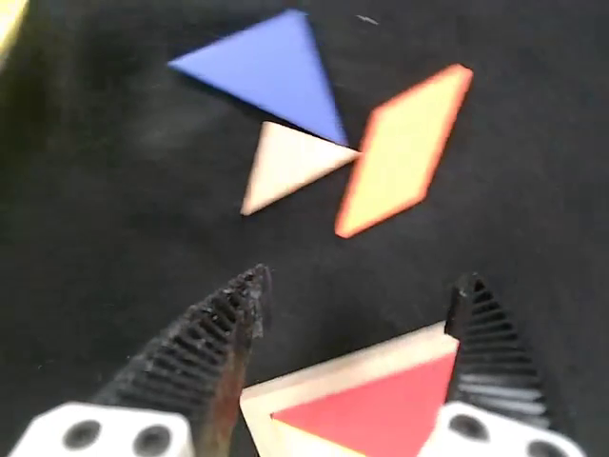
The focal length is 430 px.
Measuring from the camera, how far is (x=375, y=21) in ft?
0.511

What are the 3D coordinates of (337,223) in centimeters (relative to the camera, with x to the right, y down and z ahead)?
(1.5, 0.1, 17.4)

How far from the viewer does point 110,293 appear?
0.173 meters

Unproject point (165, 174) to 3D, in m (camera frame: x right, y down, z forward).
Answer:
(-0.050, -0.018, 0.162)

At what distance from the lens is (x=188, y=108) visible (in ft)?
0.514

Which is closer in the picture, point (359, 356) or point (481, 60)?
point (481, 60)

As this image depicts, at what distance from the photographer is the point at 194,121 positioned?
0.158 metres

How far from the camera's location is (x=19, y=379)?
0.589 feet

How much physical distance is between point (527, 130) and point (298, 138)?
92 mm

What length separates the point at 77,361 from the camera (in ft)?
0.590

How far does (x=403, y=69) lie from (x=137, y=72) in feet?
0.315

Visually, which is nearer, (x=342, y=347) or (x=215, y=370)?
(x=215, y=370)

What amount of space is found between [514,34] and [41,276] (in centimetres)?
20.3

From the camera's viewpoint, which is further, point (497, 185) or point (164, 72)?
point (497, 185)

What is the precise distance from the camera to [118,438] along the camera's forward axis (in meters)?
0.073

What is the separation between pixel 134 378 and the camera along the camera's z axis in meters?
0.087

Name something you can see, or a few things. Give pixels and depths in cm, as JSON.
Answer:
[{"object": "blue triangle", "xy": [271, 70], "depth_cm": 15.1}, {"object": "red triangle", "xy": [382, 409], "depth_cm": 19.5}, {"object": "tray", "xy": [313, 382], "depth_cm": 19.0}, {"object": "orange parallelogram", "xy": [405, 147], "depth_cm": 16.7}, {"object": "cream triangle", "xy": [285, 161], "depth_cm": 16.3}]

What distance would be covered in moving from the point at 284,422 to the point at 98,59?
16.5 centimetres
